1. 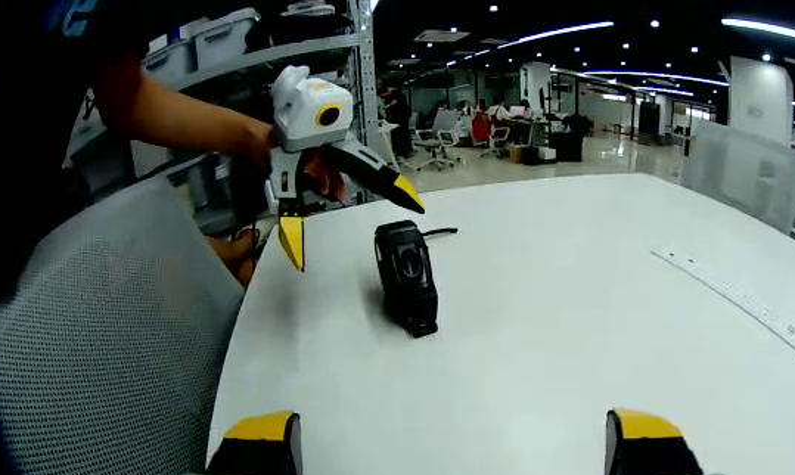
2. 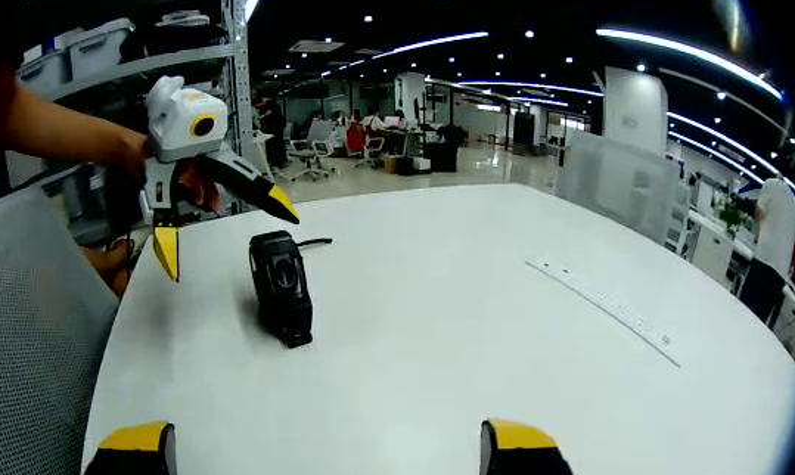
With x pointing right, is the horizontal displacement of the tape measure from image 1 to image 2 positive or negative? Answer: negative
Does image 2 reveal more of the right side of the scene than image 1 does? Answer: yes
